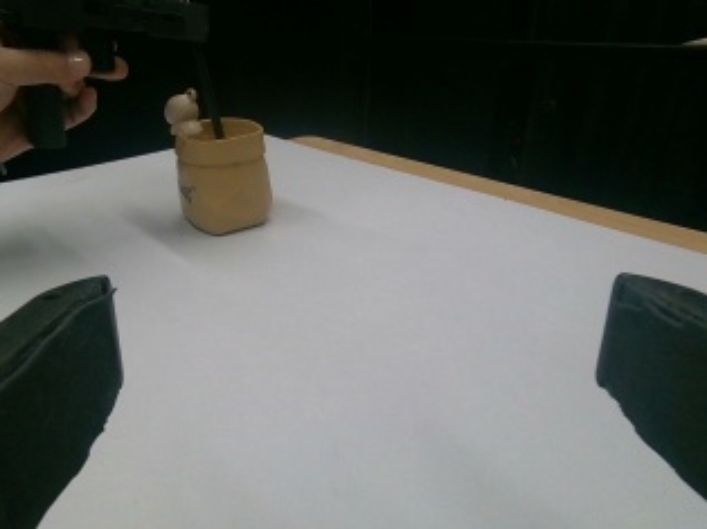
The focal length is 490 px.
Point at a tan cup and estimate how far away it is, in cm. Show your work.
Pixel: (221, 163)
Edges: (218, 141), (231, 230)
Size in the image = √((231 - 218)² + (230 - 141)²) = 90 px
True size ≈ 7.0 cm
Distance from the camera = focal length · true size / size in the image = 490 · 7.0 / 90 = 38.1 cm
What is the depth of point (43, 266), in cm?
35.0
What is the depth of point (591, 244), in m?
0.363
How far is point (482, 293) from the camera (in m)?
0.306
